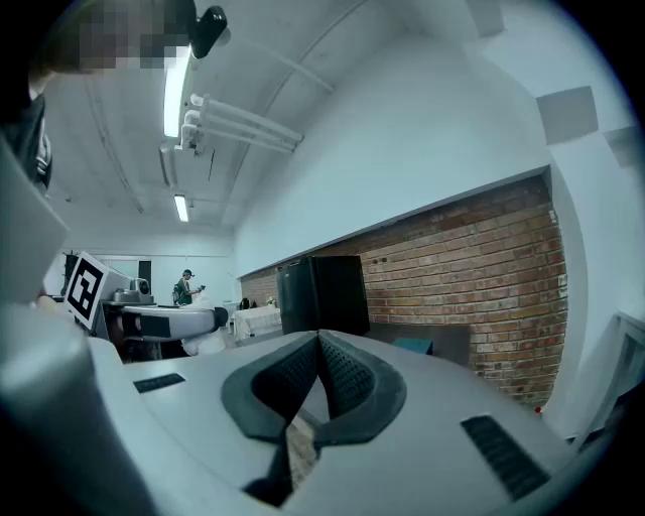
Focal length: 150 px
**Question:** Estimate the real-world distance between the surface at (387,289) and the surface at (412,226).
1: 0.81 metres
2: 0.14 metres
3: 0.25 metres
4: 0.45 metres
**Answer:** 4

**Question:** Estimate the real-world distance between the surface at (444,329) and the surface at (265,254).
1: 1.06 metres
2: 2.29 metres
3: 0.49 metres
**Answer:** 2

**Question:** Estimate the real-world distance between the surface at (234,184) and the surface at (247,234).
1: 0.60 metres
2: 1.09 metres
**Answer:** 2

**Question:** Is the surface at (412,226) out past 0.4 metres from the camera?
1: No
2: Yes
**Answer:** 2

